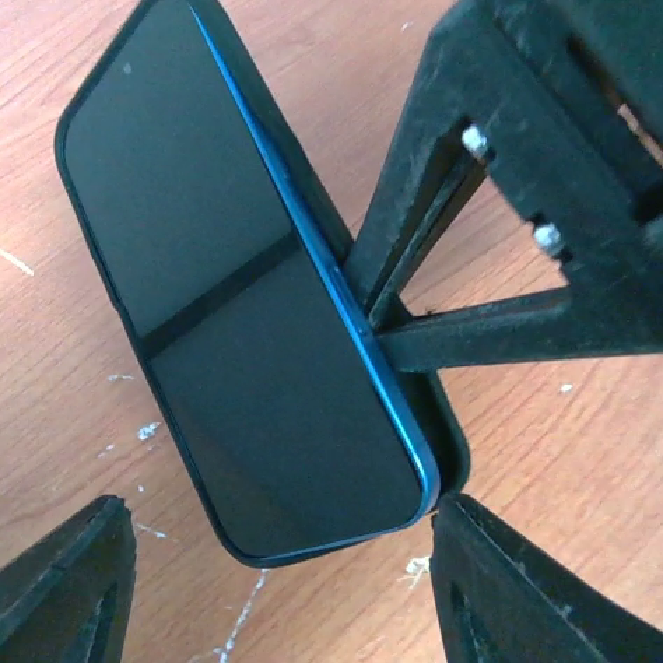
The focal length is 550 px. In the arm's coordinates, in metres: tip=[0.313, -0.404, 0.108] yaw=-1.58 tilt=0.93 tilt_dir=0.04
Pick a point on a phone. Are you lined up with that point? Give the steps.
Phone: at (305, 452)
Spot straight below the gripper: (297, 561)
Offset right in the image ≈ 0.003 m
Offset up in the image ≈ 0.023 m
Image right, in the arm's axes = (cos(yaw), sin(yaw)) = (cos(-1.58), sin(-1.58)) = (-0.009, -1.000)
Image up, in the arm's axes = (-sin(yaw), cos(yaw)) = (1.000, -0.009)
Move = offset right × image right + offset up × image up = 0.003 × (-0.009, -1.000) + 0.023 × (1.000, -0.009) = (0.023, -0.003) m
Target = tip + move = (0.313, -0.404) + (0.023, -0.003) = (0.336, -0.407) m
Length of the move = √(0.023² + (-0.003)²) = 0.023 m
Lined up (within 0.02 m)? 0.023 ≥ 0.02, so no
